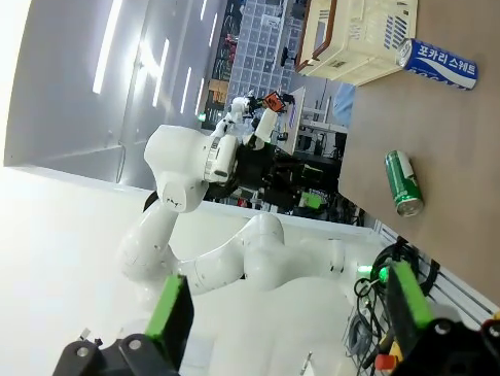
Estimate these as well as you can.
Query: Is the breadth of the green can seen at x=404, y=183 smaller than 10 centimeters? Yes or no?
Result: yes
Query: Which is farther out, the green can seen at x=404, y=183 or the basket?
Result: The basket, I'd say.
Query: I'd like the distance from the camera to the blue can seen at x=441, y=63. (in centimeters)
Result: It's roughly 48.7 centimeters from the lens.
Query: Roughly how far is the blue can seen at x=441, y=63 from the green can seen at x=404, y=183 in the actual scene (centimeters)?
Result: It's about 23.2 centimeters.
